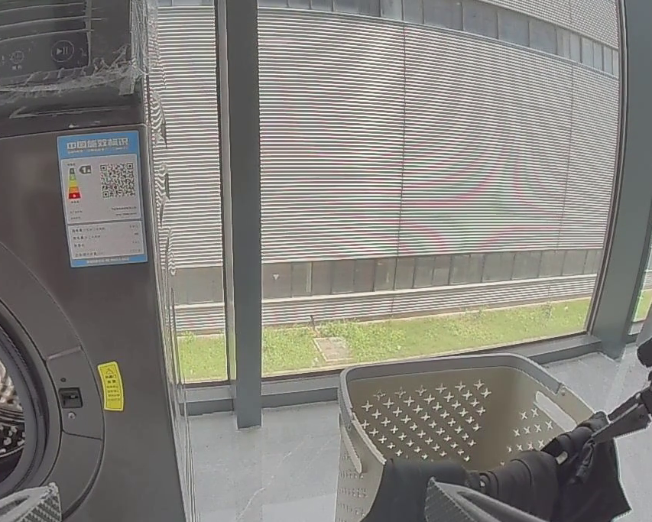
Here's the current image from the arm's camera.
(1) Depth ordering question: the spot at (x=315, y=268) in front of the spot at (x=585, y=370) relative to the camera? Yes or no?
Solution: Yes.
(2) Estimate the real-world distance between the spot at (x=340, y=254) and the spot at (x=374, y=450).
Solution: 27.1 inches.
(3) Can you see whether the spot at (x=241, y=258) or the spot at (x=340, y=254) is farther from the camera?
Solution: The spot at (x=340, y=254).
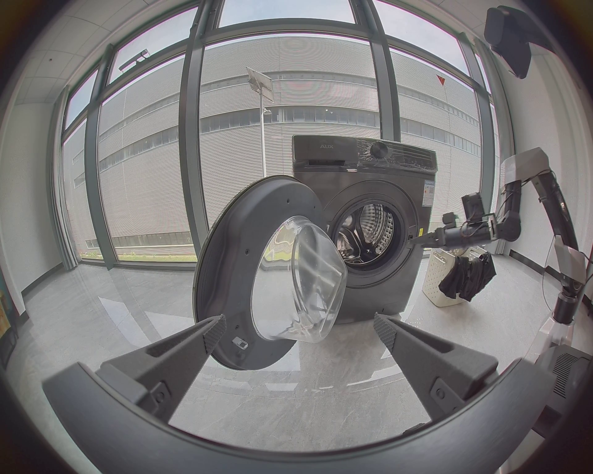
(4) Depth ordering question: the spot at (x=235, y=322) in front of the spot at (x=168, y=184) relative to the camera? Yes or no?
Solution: Yes.
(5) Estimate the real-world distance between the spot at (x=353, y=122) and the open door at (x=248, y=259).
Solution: 50.2 inches.
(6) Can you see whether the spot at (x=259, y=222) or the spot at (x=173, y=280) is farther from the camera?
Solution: The spot at (x=173, y=280).
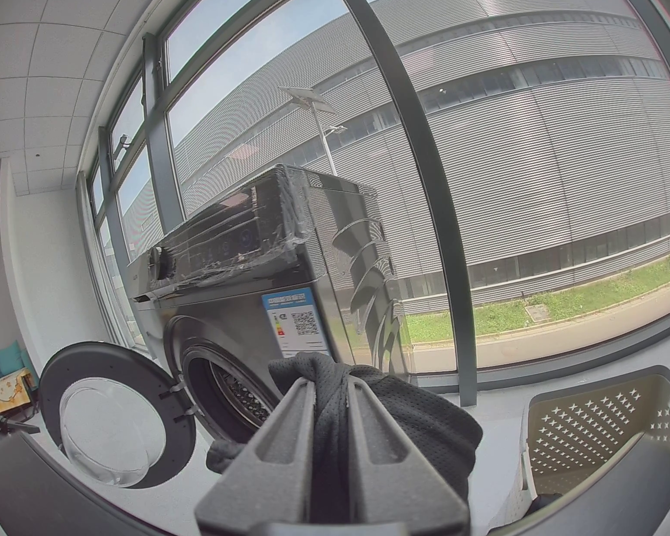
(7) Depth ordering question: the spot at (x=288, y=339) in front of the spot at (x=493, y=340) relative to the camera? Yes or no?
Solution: Yes.
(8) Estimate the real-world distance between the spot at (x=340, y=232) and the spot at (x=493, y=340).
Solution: 33.3 inches.
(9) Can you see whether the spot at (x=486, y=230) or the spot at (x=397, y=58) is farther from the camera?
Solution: The spot at (x=486, y=230).
